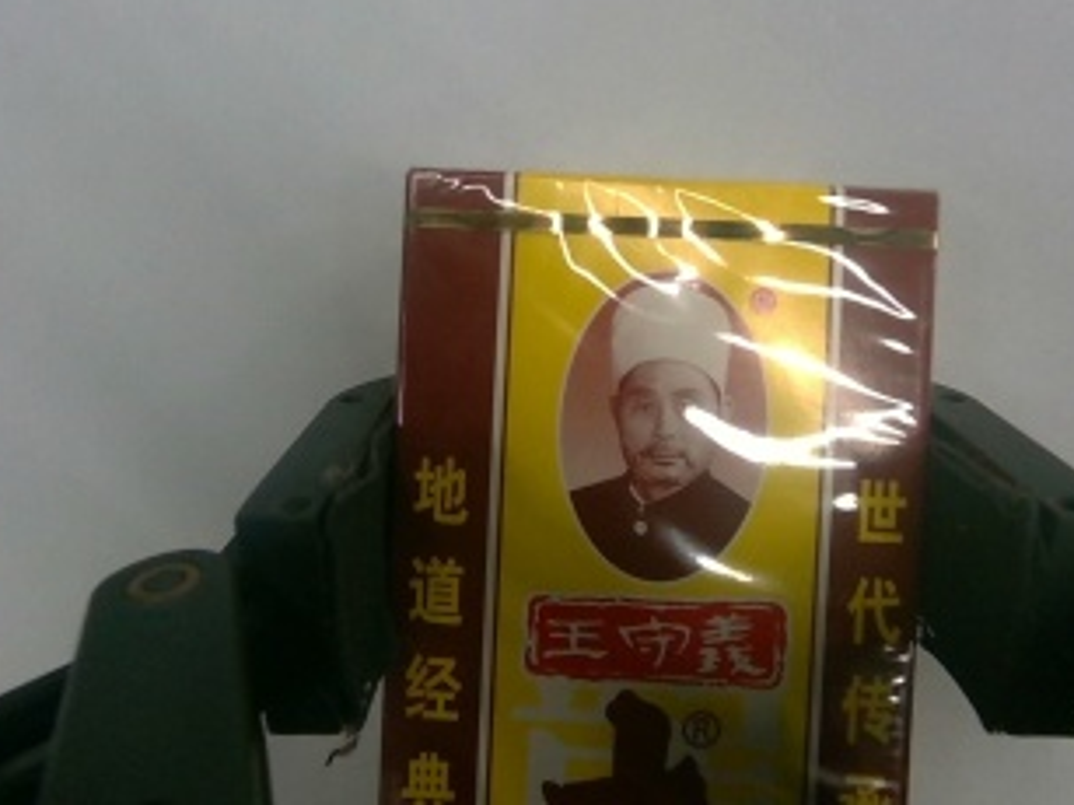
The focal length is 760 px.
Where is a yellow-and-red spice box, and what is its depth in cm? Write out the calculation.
Position in the image: (666, 330)
Edges: (401, 485), (922, 507)
Size in the image = sqrt((922 - 401)^2 + (507 - 485)^2) = 521 px
Real size ≈ 5.2 cm
Distance = focal length * real size / size in the image = 760 * 5.2 / 521 = 7.6 cm
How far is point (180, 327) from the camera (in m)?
0.110
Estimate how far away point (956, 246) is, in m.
0.105
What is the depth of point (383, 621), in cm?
7.5
